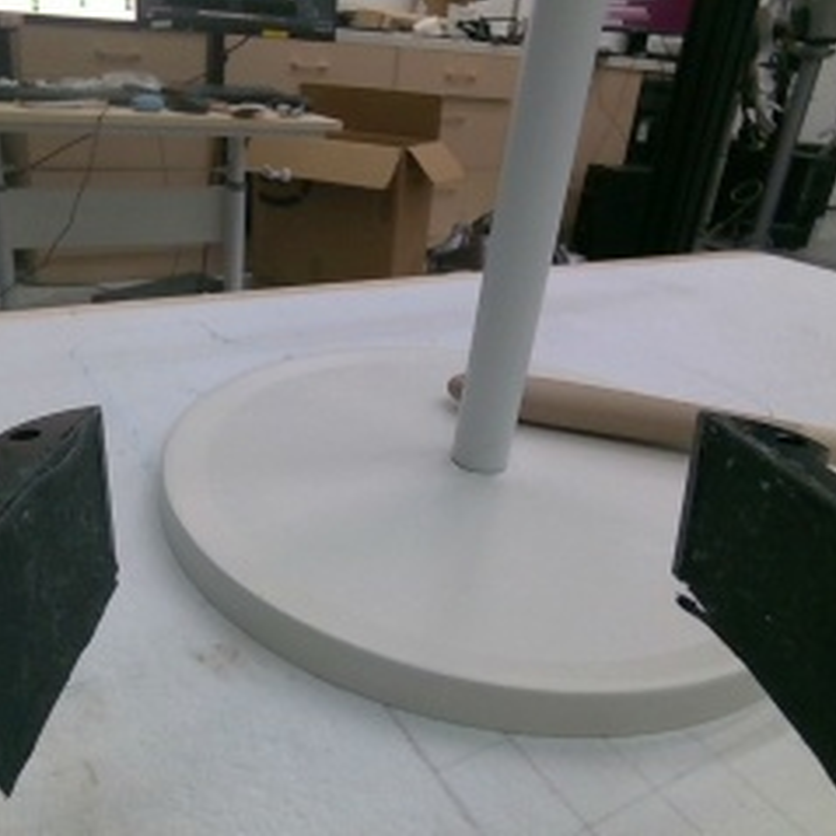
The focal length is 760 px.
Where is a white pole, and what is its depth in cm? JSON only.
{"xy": [540, 183], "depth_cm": 21.0}
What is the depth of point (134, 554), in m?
0.219
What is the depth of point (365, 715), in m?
0.171
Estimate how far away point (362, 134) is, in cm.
257.5
